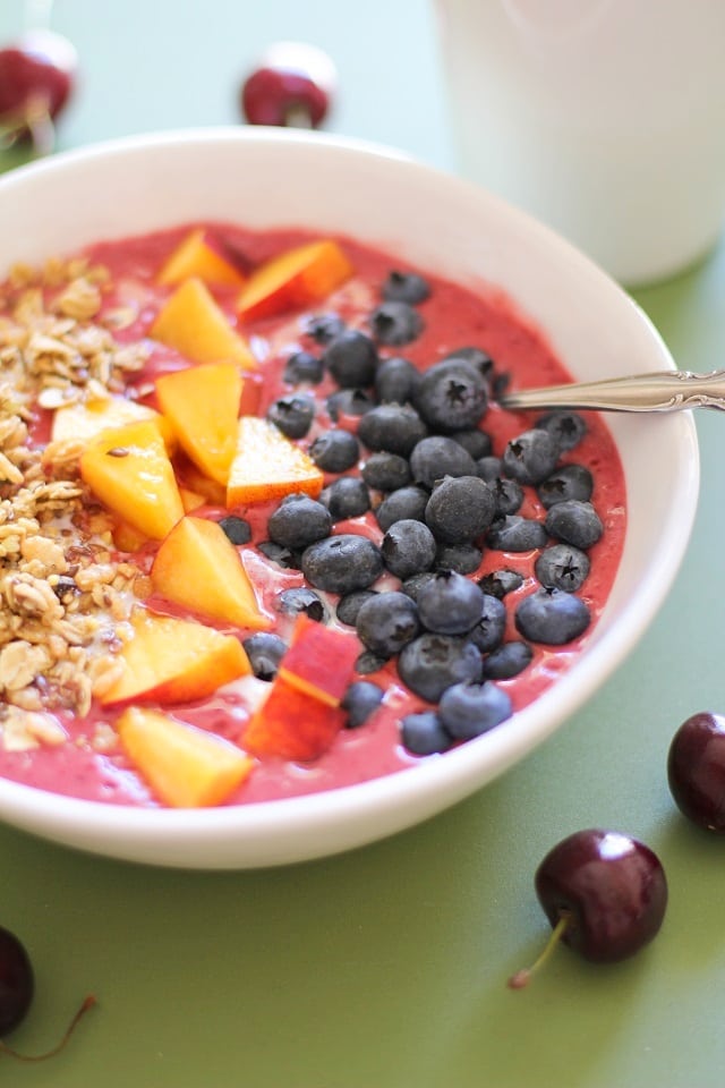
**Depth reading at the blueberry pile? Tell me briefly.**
Looks like 36.8 cm.

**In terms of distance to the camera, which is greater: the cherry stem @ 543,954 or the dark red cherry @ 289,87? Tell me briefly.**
The dark red cherry is further away.

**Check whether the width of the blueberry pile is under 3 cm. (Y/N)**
N.

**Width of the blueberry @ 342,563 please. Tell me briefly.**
The blueberry @ 342,563: about 1.5 cm.

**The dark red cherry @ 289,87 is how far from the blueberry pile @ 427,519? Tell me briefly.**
About 16.0 cm apart.

